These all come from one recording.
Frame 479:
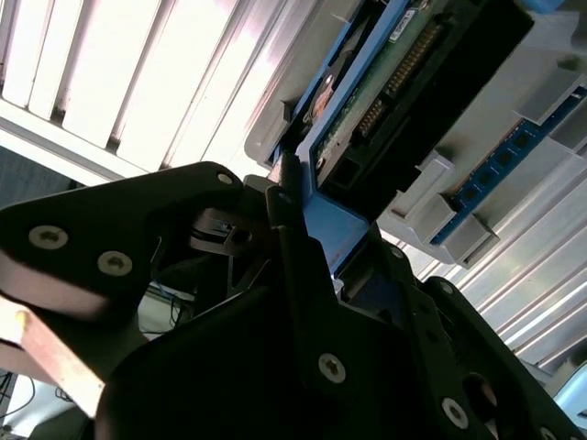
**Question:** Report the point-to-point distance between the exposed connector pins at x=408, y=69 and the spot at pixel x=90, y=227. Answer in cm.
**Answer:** 8.8

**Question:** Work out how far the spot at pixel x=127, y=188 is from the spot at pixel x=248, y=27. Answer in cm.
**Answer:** 17.8

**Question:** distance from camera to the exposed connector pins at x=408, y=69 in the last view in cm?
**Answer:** 9.8

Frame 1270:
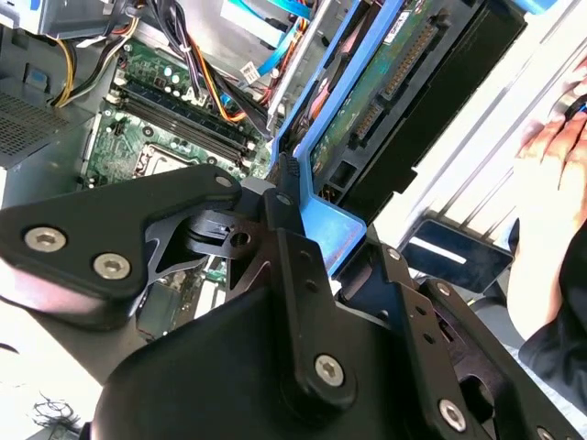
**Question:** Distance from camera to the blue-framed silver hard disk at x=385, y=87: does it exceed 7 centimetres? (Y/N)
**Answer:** Y

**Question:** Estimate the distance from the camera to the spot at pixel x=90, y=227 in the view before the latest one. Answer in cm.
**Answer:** 7.2

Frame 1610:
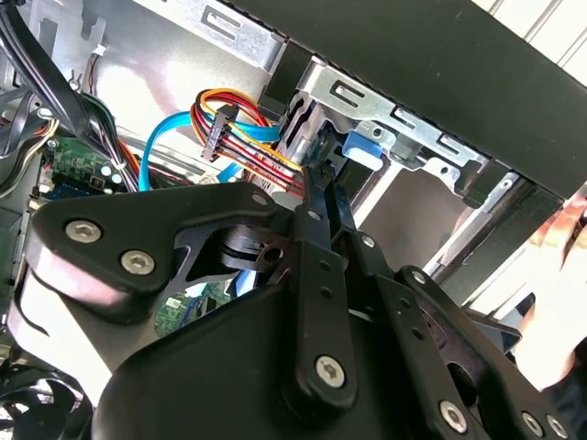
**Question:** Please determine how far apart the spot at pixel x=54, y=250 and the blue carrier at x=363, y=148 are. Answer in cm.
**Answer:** 11.0

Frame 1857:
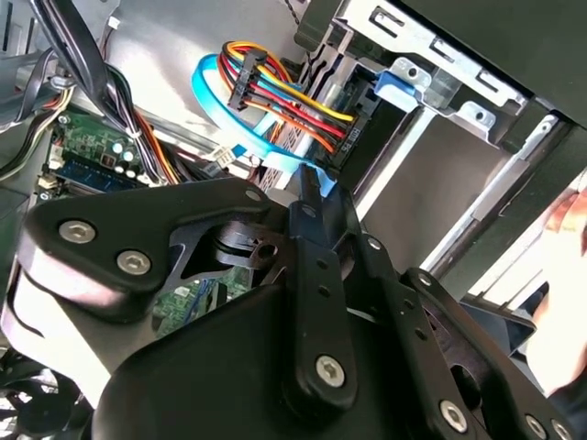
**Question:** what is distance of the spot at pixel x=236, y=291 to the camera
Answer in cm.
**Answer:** 36.7

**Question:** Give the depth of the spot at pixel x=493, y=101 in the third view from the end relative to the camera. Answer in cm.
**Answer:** 40.6

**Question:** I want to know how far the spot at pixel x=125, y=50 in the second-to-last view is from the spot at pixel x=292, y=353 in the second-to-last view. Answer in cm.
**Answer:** 27.4

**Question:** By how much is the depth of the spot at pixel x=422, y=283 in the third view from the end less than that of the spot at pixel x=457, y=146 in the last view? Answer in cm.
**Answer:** 9.8

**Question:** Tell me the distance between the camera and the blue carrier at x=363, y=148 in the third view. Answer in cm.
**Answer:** 14.2

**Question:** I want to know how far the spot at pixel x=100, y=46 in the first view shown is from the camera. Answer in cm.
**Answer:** 22.9

